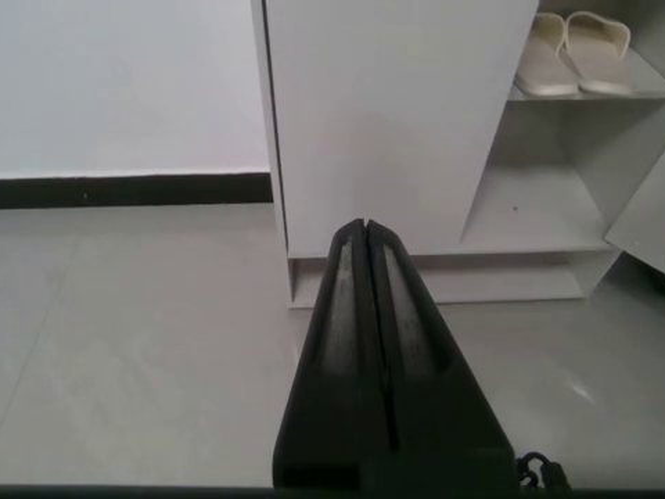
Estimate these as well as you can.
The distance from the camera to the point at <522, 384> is 63.2cm.
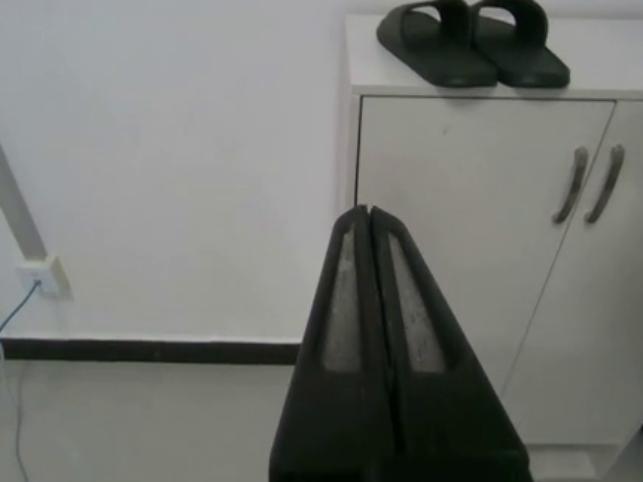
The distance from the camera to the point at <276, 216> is 79.6cm.
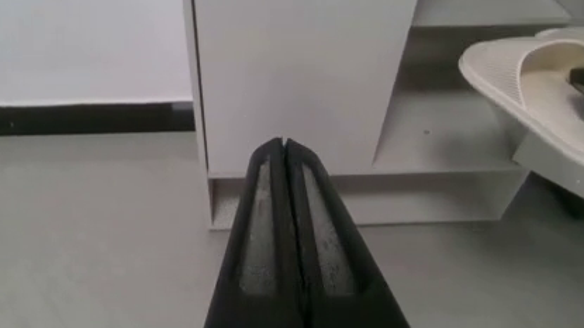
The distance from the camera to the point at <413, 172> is 66.1cm.
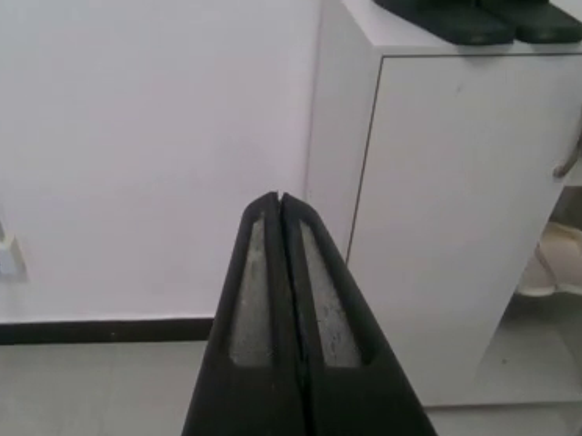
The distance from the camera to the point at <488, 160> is 54.0cm.
